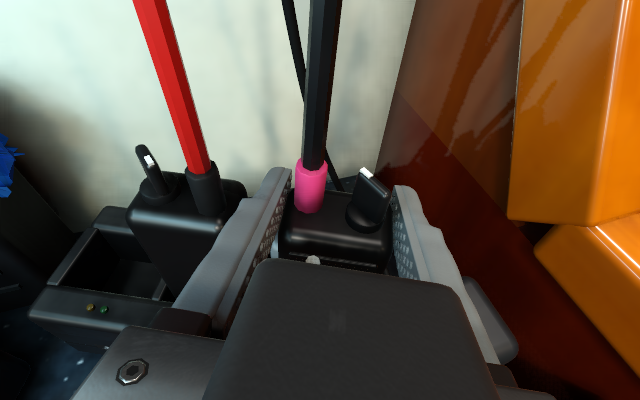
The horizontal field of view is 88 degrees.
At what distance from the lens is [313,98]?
0.102 m

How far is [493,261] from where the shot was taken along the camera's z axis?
0.726ft

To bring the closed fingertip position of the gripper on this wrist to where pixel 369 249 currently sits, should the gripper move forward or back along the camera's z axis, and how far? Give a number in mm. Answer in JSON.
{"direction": "back", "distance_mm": 33}

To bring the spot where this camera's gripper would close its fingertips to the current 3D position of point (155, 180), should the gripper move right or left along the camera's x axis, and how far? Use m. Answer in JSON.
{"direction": "left", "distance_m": 0.078}

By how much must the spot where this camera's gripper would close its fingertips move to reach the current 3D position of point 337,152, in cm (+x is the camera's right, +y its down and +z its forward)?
(0.7, -4.3, 16.3)

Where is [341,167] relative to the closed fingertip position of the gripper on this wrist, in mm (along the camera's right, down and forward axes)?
(12, -30, 181)

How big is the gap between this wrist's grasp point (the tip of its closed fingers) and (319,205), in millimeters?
30

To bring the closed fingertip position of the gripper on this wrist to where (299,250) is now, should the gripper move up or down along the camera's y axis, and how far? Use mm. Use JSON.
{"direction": "down", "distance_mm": 25}

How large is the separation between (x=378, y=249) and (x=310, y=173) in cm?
4.2

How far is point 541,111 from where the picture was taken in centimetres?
15.7

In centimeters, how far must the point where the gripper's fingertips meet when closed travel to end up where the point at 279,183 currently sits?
3.5

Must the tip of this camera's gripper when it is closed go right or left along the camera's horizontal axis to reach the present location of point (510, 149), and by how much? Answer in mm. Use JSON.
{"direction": "right", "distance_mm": 99}

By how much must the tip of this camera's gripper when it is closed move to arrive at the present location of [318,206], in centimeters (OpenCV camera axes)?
(-1.1, 0.7, -2.7)

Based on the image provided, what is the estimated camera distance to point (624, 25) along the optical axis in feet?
0.396

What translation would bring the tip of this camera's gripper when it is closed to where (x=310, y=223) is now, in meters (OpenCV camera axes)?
(-0.014, 0.014, -0.029)

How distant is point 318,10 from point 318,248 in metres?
0.086

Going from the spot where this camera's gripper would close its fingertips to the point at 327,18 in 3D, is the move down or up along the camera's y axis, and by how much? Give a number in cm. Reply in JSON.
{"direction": "up", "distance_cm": 4.2}

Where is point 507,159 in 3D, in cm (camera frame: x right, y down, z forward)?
(10.9, -2.4, 19.3)

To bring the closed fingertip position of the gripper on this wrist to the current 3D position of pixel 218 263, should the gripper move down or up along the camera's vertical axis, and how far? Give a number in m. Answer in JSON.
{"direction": "down", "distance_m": 0.023}
